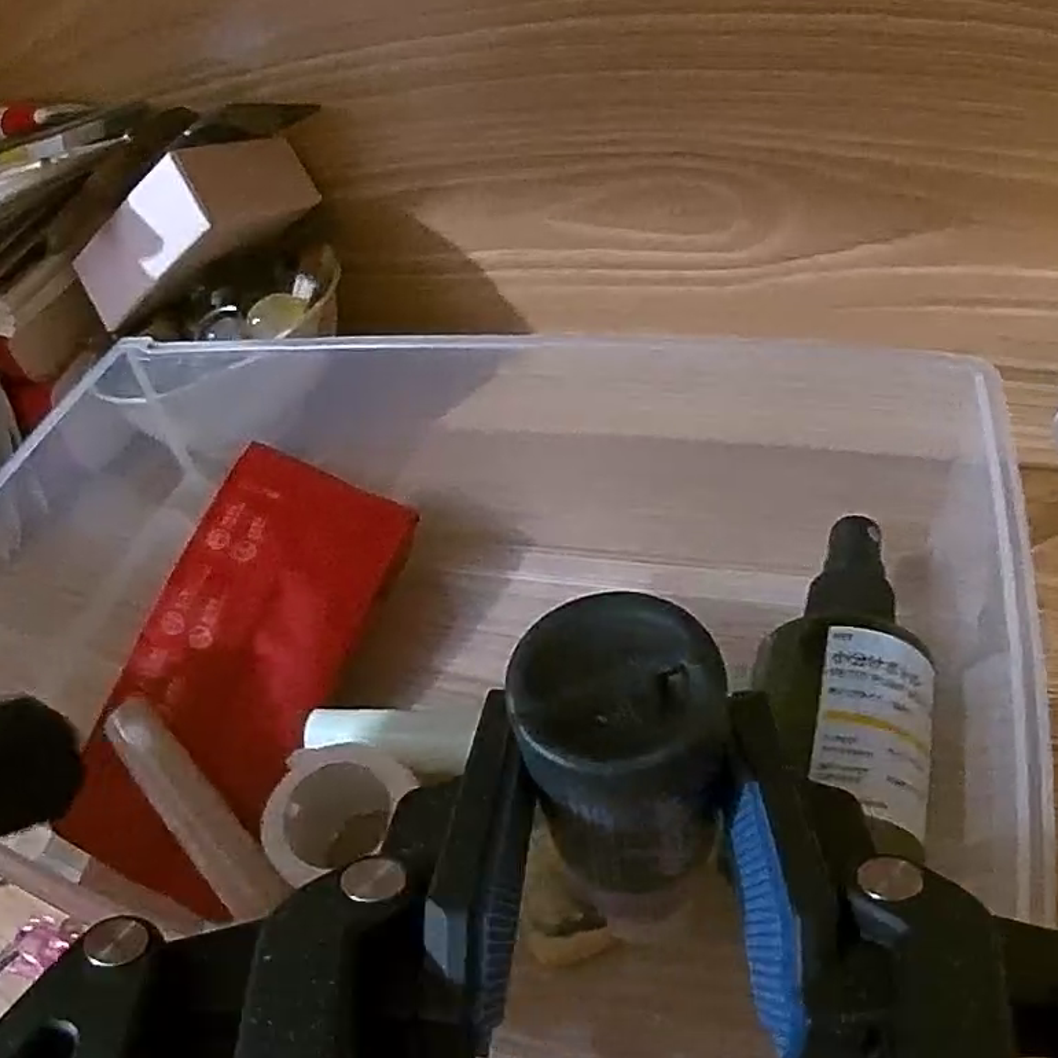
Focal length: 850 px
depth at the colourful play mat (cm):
colourful play mat not visible
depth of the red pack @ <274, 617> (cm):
21
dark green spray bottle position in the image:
<869, 713>
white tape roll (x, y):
<335, 809>
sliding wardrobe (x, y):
no sliding wardrobe in this image
